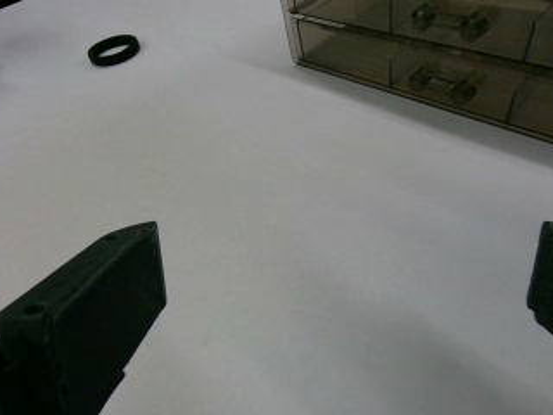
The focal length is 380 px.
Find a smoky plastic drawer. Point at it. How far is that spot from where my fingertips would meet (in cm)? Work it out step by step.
Where the fingertips would meet: at (340, 229), depth ≈ 11.2 cm
Smoky plastic drawer: at (488, 26), depth ≈ 16.9 cm
Forward = object depth - fingertip depth = 16.9 - 11.2 = 5.7 cm
Right of the fingertips ≈ 7.2 cm
Down from the fingertips ≈ -8.8 cm
Straight-line distance = sqrt(forward^2 + right^2 + down^2) = sqrt(5.7^2 + 7.2^2 + (-8.8)^2) = 12.7 cm
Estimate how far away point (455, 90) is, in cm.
19.4
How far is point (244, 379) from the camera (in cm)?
13.6
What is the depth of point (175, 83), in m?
0.284
